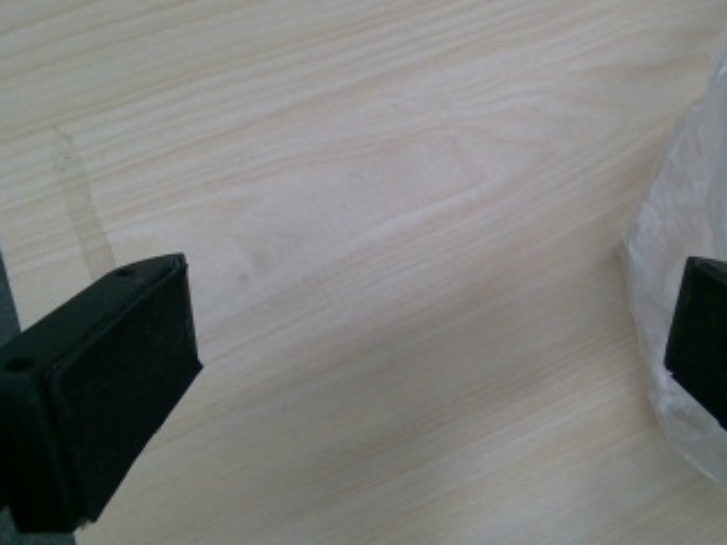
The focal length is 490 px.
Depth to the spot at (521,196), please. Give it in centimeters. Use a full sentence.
From the viewpoint of this photo, the spot at (521,196) is 18.6cm away.
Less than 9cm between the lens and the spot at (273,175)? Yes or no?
No
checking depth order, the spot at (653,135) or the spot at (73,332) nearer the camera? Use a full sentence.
Of the spot at (653,135) and the spot at (73,332), the one in front from the camera's view is the spot at (73,332).
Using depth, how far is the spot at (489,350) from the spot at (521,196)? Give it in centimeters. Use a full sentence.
The real-world distance between the spot at (489,350) and the spot at (521,196) is approximately 6.1cm.
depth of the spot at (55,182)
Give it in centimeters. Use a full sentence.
The range from the camera to the spot at (55,182) is 19.0cm.
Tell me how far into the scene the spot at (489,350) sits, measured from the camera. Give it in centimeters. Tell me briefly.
The camera is separated from the spot at (489,350) by 17.0cm.
